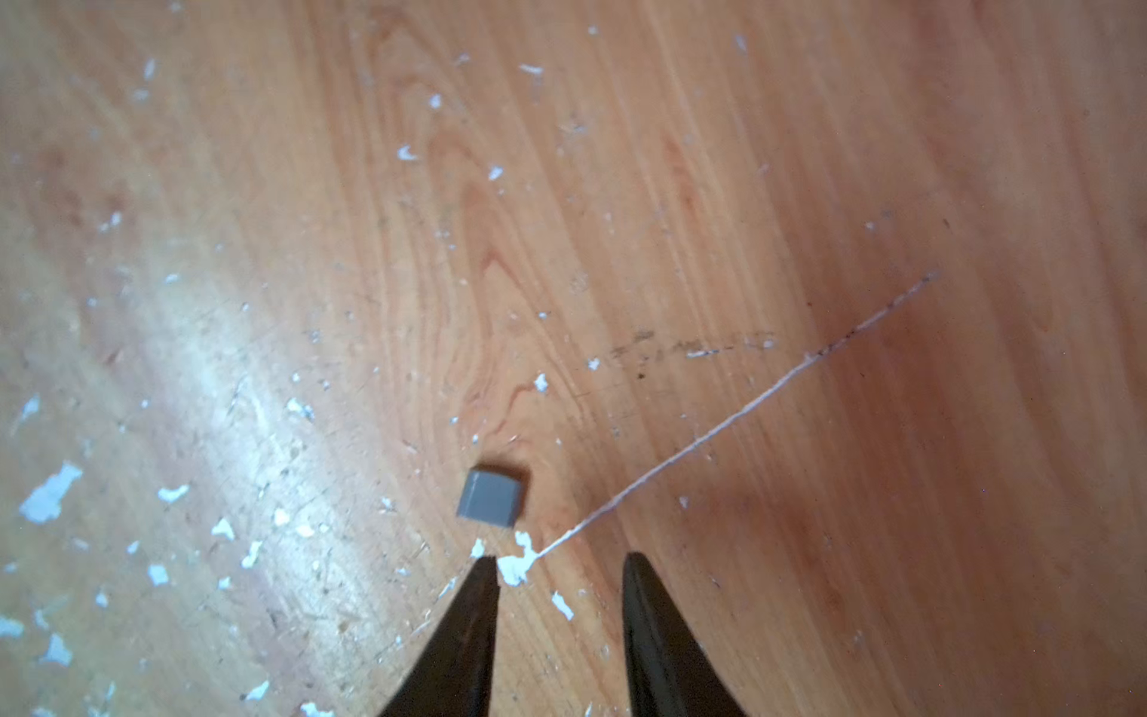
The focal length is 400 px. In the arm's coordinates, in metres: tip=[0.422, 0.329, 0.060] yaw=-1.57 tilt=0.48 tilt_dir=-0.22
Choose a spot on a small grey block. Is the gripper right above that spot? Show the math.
Small grey block: pixel (491, 494)
Spot straight below the gripper: (550, 511)
Offset right in the picture: about -0.020 m
Offset up in the picture: about 0.007 m
Picture right, in the arm's axes = (cos(yaw), sin(yaw)) = (cos(-1.57), sin(-1.57)) = (0.001, -1.000)
Picture up, in the arm's axes = (-sin(yaw), cos(yaw)) = (1.000, 0.001)
Move = offset right * picture right + offset up * picture up = -0.020 * (0.001, -1.000) + 0.007 * (1.000, 0.001) = (0.007, 0.020) m
Goal = tip + move = (0.422, 0.329) + (0.007, 0.020) = (0.429, 0.349) m
Distance to move = sqrt(0.007^2 + 0.020^2) = 0.021 m
Lined up (within 0.02 m)? 0.021 >= 0.02, so no
